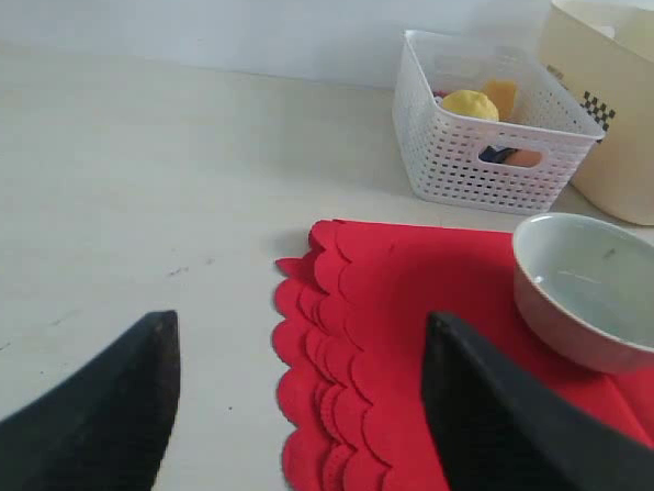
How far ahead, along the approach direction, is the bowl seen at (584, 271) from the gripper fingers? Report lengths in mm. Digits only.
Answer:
258
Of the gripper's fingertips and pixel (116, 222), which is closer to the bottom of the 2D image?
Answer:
the gripper's fingertips
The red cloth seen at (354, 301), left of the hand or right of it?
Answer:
right
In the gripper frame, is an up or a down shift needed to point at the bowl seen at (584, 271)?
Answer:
down
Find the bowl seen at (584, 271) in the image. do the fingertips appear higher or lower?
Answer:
lower
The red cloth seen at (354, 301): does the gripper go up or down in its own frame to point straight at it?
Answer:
down
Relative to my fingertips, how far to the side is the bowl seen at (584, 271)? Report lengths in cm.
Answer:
right by 20.6
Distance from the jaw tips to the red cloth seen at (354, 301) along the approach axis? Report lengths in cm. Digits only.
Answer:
21.9
